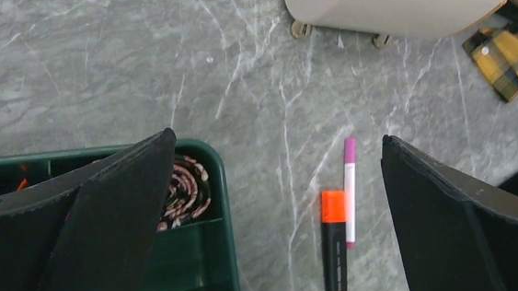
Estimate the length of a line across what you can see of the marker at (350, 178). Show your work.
Real size ≈ 12.3 cm
Edges: (350, 137), (350, 248)
Apparent size = 248 - 137 = 111 px
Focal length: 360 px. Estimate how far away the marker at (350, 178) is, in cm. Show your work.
Depth = focal length * real size / apparent size = 360 * 12.3 / 111 = 39.9 cm
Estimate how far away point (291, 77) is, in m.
0.43
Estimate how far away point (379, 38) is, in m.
0.50
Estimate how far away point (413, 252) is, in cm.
11.0
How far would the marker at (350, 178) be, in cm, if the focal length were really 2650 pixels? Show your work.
Depth = focal length * real size / apparent size = 2650 * 12.3 / 111 = 293.6 cm
